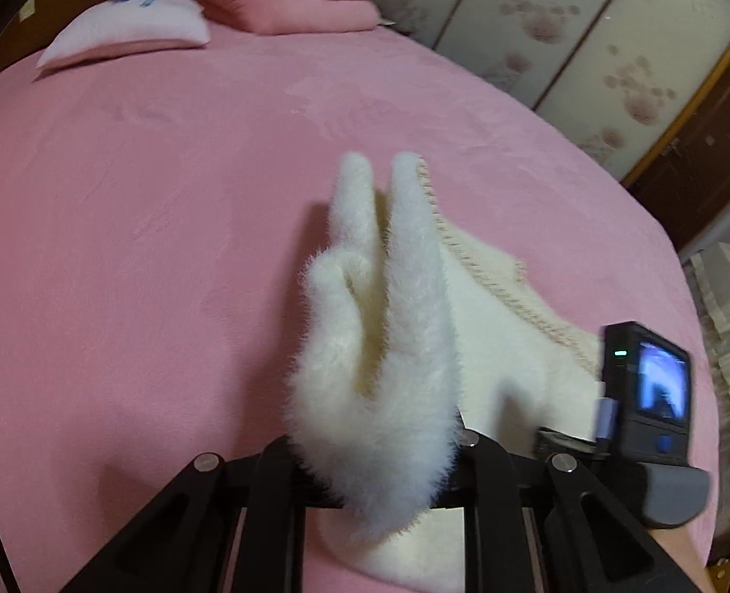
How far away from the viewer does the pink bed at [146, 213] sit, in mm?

226 millimeters from the camera.

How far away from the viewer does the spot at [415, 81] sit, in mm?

647 millimeters from the camera.

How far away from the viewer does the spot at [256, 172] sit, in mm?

294 millimeters from the camera.

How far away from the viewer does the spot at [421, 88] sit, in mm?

626 millimeters from the camera.

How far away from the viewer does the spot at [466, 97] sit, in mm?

712 millimeters from the camera.

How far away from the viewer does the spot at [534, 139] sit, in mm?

726 millimeters from the camera.

